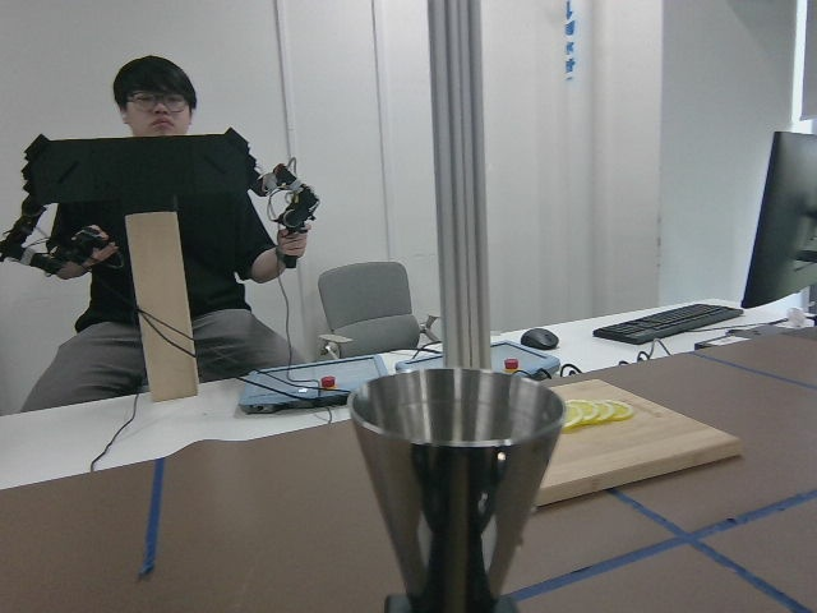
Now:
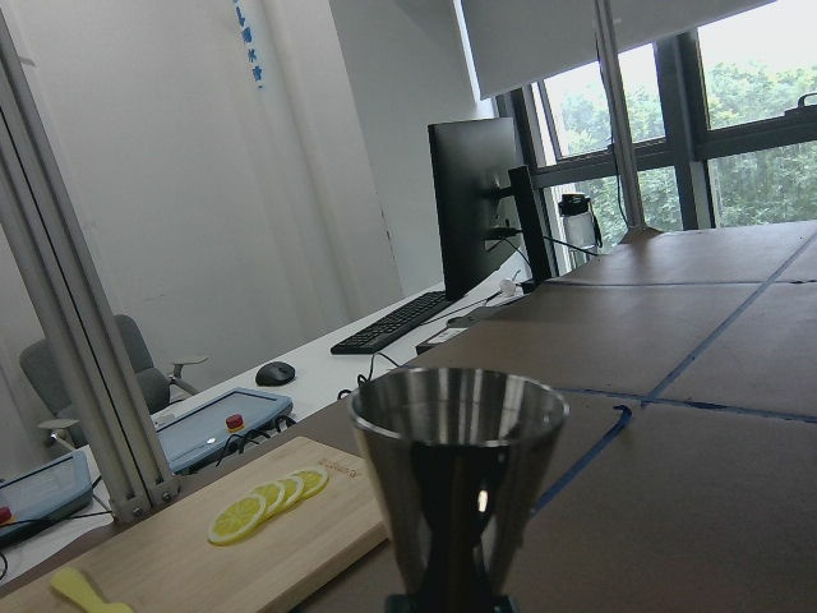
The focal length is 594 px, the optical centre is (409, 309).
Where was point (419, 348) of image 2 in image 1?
[698, 345]
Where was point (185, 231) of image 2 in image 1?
hidden
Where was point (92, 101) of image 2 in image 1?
[419, 74]
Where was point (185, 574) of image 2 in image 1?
hidden
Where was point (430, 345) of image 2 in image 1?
[711, 345]
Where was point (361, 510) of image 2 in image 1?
[670, 439]
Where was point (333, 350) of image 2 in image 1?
[595, 333]
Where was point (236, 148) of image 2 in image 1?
[527, 134]
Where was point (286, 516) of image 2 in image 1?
[600, 427]
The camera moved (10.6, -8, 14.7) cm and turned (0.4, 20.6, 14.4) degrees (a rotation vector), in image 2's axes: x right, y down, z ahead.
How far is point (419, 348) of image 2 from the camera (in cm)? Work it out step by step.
Match in image 1: (698, 345)
Lens distortion: small
With the camera's turn undone = (698, 345) rotated by (-0.4, -20.6, -14.4) degrees = (467, 305)
Shift in x = 467 - 419 = 48 px
Pixels from centre = 467 - 409 = 58 px
Depth = (focal length × move right - pixels from centre × move ahead) / shift = (594 × 10.6 - 58 × 14.7) / 48 = (6296.4 - 852.6) / 48 = 5443.8 / 48 = 113.4 cm
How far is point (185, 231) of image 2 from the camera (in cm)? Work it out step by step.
Match in image 1: hidden, so can't triangulate
Estimated depth ≈ 264.1 cm
